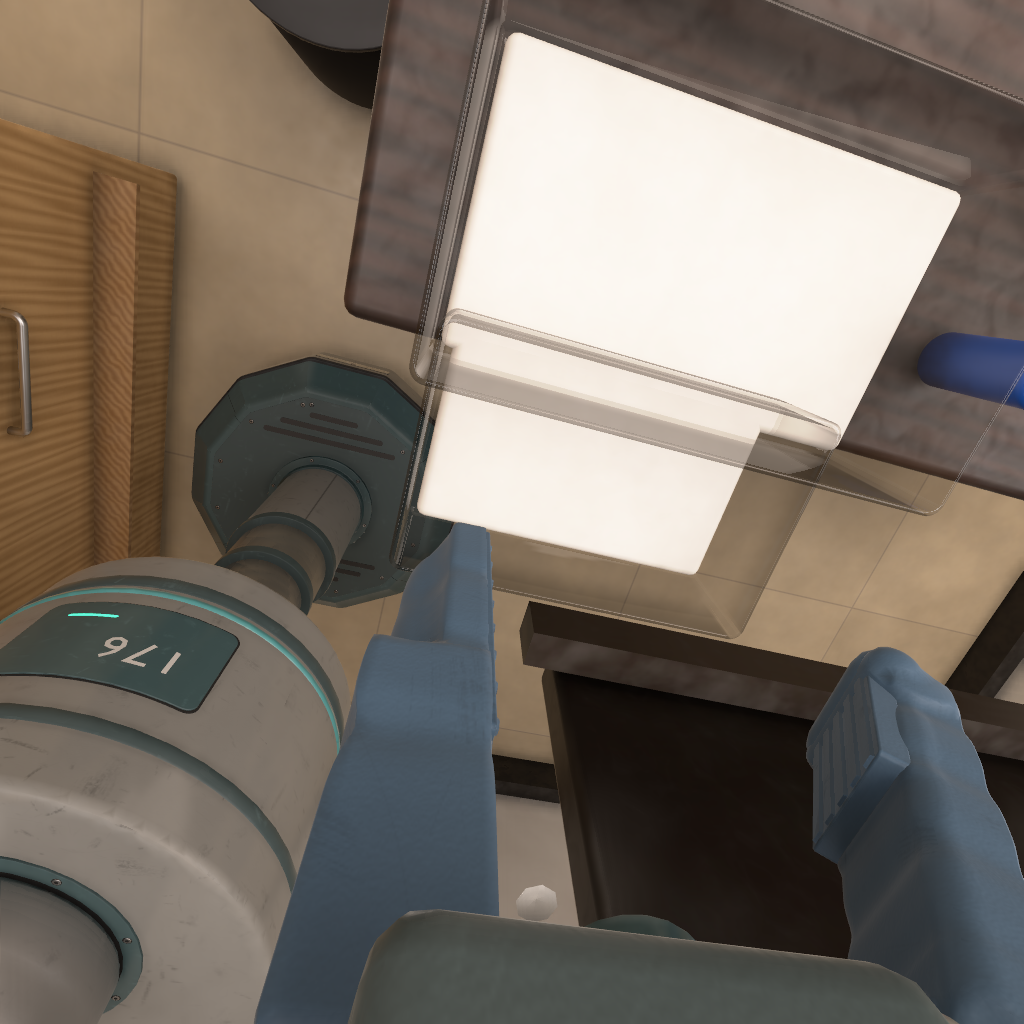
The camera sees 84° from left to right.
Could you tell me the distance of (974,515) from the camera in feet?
4.665

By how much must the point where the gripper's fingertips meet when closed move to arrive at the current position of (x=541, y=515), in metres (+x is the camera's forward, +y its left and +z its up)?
(0.334, -0.034, 0.016)

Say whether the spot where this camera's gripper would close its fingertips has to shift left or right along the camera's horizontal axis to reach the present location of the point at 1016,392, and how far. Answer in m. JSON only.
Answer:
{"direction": "right", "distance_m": 0.350}

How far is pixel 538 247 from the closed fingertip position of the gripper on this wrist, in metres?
0.327

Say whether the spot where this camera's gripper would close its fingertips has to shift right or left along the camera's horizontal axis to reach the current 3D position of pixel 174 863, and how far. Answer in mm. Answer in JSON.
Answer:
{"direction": "left", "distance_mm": 189}

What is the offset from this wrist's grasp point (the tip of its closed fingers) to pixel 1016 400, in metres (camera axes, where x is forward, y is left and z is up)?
(0.238, -0.353, 0.095)

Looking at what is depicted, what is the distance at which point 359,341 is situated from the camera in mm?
1184

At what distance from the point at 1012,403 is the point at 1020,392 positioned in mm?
14

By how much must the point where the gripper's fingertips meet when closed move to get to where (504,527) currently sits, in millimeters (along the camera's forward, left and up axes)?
(336, -2, 5)

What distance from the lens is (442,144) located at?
1.293ft

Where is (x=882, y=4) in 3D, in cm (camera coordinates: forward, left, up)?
(37.6, -24.5, 33.6)

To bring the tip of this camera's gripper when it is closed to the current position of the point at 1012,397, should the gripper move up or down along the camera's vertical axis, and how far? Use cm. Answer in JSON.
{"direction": "up", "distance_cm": 9.7}

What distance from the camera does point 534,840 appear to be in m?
1.482

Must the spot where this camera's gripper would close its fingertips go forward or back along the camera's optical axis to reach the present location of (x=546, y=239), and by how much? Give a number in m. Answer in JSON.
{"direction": "forward", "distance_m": 0.251}

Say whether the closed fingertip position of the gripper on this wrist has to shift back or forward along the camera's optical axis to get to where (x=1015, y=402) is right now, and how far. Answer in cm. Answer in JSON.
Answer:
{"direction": "forward", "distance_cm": 24.1}

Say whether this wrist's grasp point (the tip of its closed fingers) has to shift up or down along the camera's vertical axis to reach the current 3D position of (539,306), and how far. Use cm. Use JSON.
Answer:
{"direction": "up", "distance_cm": 17.0}

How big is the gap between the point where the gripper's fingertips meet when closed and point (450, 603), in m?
0.043

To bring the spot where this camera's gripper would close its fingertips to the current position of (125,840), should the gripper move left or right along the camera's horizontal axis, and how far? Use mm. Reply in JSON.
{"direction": "left", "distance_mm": 212}
